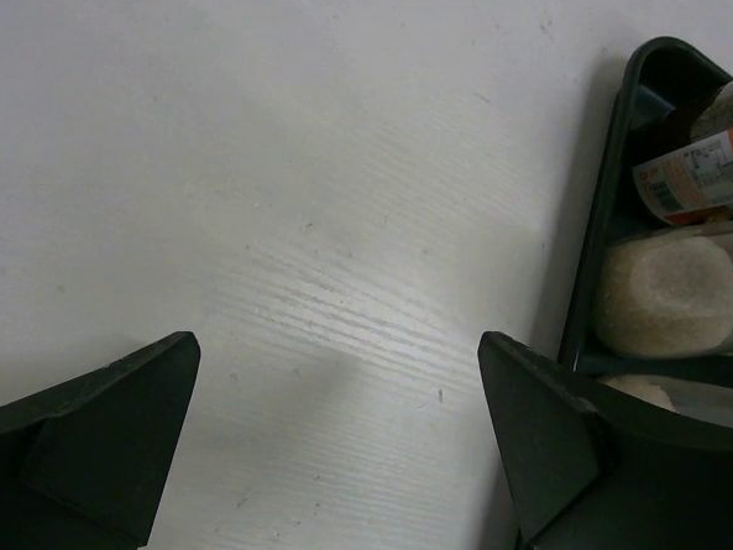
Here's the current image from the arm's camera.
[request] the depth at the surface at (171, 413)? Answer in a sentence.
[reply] Seen from the camera, the surface at (171, 413) lies at a depth of 12.7 cm.
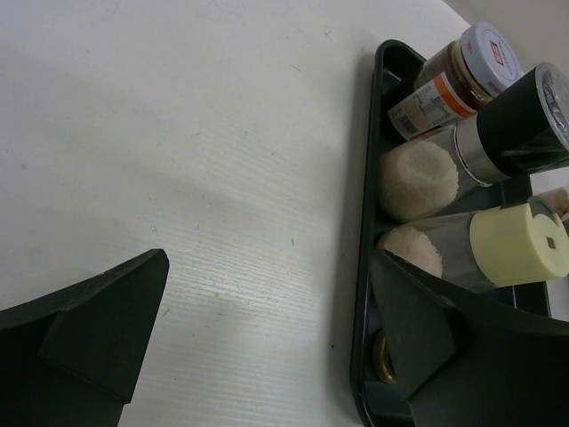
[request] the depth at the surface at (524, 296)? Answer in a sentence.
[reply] Seen from the camera, the surface at (524, 296) lies at a depth of 34.9 cm.
